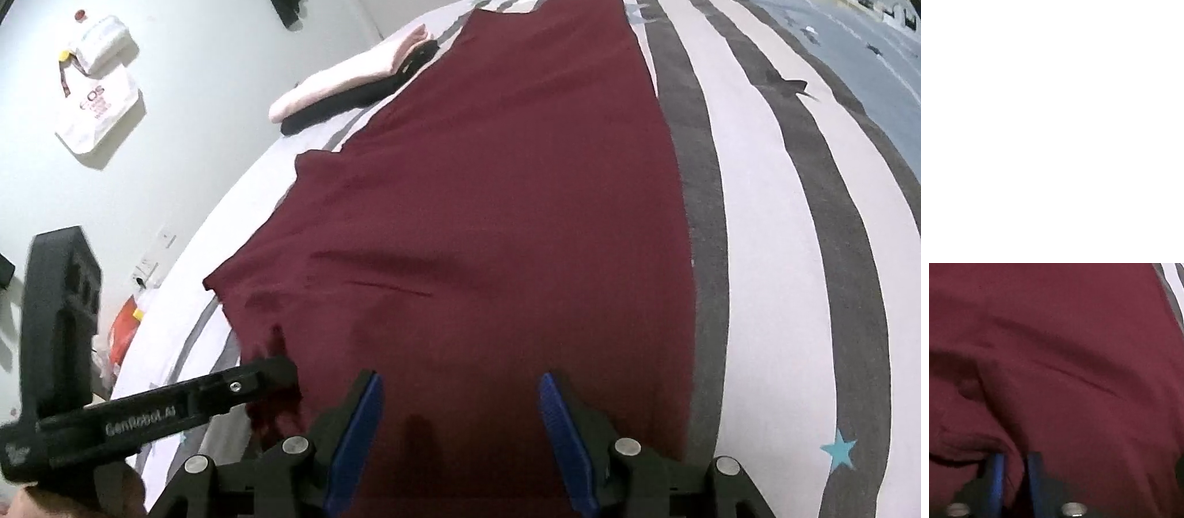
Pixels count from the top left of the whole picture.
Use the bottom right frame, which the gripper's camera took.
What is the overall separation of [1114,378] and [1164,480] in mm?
84

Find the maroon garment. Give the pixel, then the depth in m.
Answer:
[979, 315], 0.156 m

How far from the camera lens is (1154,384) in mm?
204

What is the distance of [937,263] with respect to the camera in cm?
16.2

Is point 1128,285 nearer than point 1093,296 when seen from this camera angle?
No

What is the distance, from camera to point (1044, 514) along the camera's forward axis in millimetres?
80

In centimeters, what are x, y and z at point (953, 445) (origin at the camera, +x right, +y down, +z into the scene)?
(-5.1, 2.8, 12.2)

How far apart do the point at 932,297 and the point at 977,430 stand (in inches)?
3.49

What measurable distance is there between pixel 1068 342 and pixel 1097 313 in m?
0.055

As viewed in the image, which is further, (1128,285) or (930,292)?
(1128,285)

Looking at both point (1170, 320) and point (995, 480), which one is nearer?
point (995, 480)

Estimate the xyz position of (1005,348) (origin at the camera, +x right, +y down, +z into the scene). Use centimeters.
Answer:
(-3.1, -2.6, 15.7)

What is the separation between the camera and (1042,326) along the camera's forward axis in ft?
0.565

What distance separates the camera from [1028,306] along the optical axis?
0.175 metres

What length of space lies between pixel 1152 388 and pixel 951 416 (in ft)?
0.495

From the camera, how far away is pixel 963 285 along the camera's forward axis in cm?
16.2

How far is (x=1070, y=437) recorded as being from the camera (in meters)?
0.150

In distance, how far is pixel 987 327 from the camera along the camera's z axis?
0.157m
